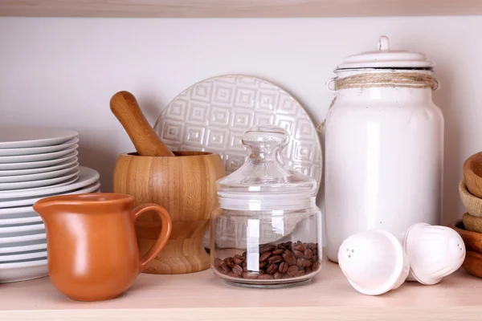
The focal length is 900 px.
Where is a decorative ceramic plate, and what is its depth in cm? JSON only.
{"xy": [236, 115], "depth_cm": 105.6}
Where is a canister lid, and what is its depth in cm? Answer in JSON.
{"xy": [386, 58], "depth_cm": 93.0}
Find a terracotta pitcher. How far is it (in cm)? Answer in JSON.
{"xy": [96, 243], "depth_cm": 82.2}
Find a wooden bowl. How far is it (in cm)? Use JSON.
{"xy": [179, 201], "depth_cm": 91.3}
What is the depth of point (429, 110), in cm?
94.8
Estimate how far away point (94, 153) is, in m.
1.071
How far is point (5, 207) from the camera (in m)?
0.870
